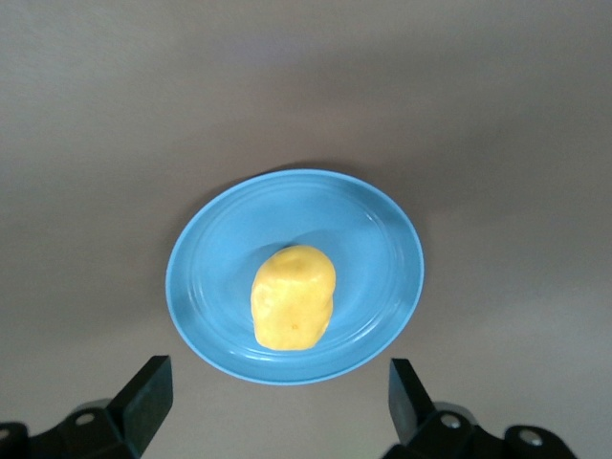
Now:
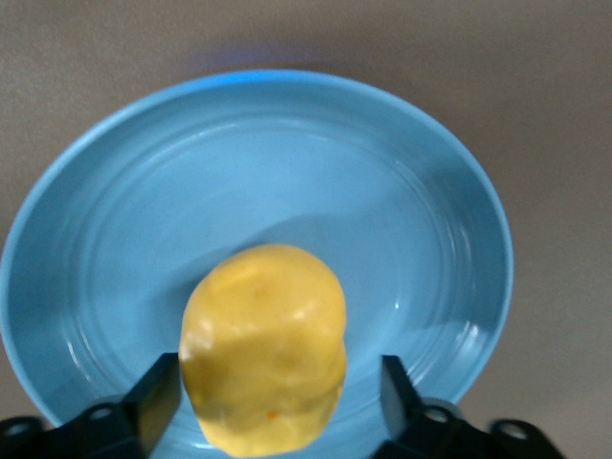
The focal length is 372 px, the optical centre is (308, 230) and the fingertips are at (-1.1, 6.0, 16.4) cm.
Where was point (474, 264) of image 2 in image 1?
[405, 267]
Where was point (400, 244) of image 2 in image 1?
[367, 251]
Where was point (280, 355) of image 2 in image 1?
[303, 297]
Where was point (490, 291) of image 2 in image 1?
[412, 283]
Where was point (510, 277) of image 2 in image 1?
[422, 277]
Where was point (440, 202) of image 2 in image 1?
[389, 231]
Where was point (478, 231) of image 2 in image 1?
[408, 250]
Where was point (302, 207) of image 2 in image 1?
[318, 226]
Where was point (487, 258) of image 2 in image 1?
[412, 264]
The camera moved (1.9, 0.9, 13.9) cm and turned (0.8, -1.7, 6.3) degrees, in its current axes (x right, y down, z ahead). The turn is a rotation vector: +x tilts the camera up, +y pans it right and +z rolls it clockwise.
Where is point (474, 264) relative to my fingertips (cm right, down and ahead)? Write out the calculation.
In image 1: (405, 267)
Lens distortion: small
With the camera's turn undone = (405, 267) rotated by (-0.8, 1.7, -6.3) degrees = (421, 261)
Parallax in x = 421 - 474 = -53 px
Pixels from centre = 421 - 308 = 113 px
Depth = (focal length · move right - pixels from centre · move ahead) / parallax = (372 · 1.9 - 113 · 13.9) / (-53) = (706.8 - 1570.7) / (-53) = -863.9 / (-53) = 16.3 cm
Right of the camera = (x - centre x) · depth / focal length = (474 - 308) · 16.3 / 372 = 7.3 cm
Down from the camera = (y - centre y) · depth / focal length = (264 - 230) · 16.3 / 372 = 1.5 cm
Offset = (right, down, depth) - fingertips = (7.3, 1.5, 16.3) - (-1.1, 6.0, 16.4) = (8.4, -4.5, -0.1) cm
Between the fingers? no
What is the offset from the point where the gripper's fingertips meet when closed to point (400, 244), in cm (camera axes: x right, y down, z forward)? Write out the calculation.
In image 1: (367, 251)
Lens distortion: small
With the camera's turn undone = (367, 251) rotated by (-0.8, 1.7, -6.3) degrees = (381, 249)
Parallax in x = 381 - 400 = -19 px
Pixels from centre = 381 - 308 = 73 px
Depth = (focal length · move right - pixels from centre · move ahead) / parallax = (372 · 1.9 - 73 · 13.9) / (-19) = (706.8 - 1014.7) / (-19) = -307.9 / (-19) = 16.2 cm
Right of the camera = (x - centre x) · depth / focal length = (400 - 308) · 16.2 / 372 = 4.0 cm
Down from the camera = (y - centre y) · depth / focal length = (244 - 230) · 16.2 / 372 = 0.6 cm
Offset = (right, down, depth) - fingertips = (4.0, 0.6, 16.2) - (-1.1, 6.0, 16.4) = (5.1, -5.4, -0.2) cm
Between the fingers? no
